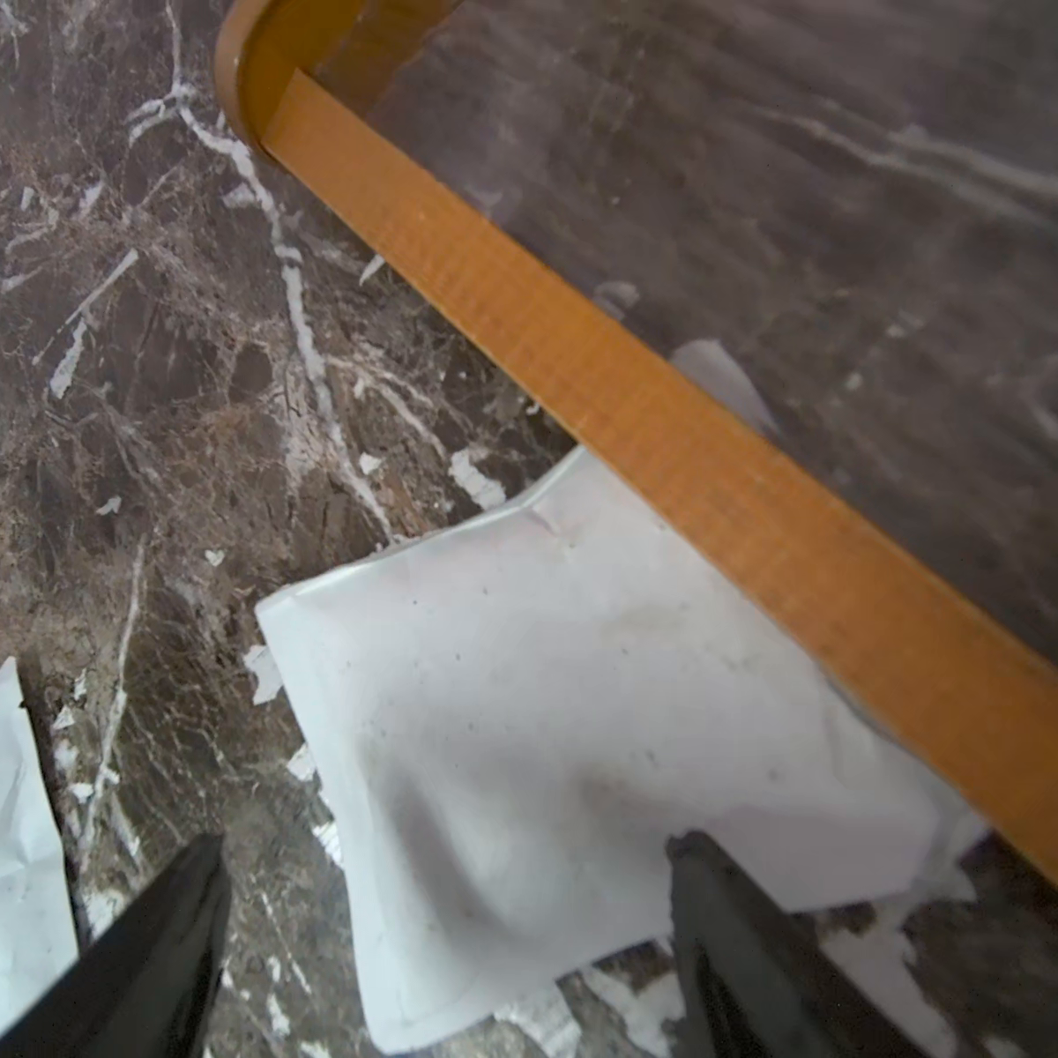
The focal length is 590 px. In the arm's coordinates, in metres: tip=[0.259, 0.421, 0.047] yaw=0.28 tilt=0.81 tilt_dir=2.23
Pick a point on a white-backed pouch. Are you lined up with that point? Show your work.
White-backed pouch: pixel (565, 733)
Where the gripper would land, going straight down: (493, 839)
Offset right in the image ≈ 0.015 m
Offset up in the image ≈ 0.020 m
Image right, in the arm's axes = (cos(yaw), sin(yaw)) = (cos(0.28), sin(0.28)) = (0.961, 0.276)
Image up, in the arm's axes = (-sin(yaw), cos(yaw)) = (-0.276, 0.961)
Move = offset right × image right + offset up × image up = 0.015 × (0.961, 0.276) + 0.020 × (-0.276, 0.961) = (0.009, 0.023) m
New position = tip + move = (0.259, 0.421) + (0.009, 0.023) = (0.268, 0.444) m
Distance to move = √(0.009² + 0.023²) = 0.025 m
Lined up (within 0.02 m)? 0.025 ≥ 0.02, so no
